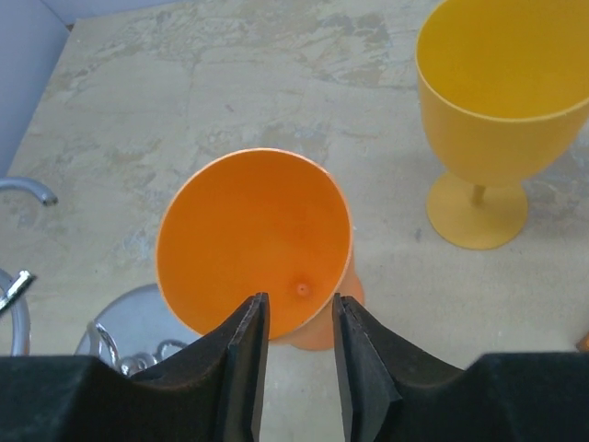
How far is point (568,93) from me, looking through this camera?
Answer: around 0.191 m
Is the distance from the camera to point (84,152) greater than the distance to point (504,319)?
Answer: yes
What distance separates point (66,420) from the camera?
Answer: around 0.031 m
If I'm looking through this camera, how far away is point (248,52)?
Answer: around 0.454 m
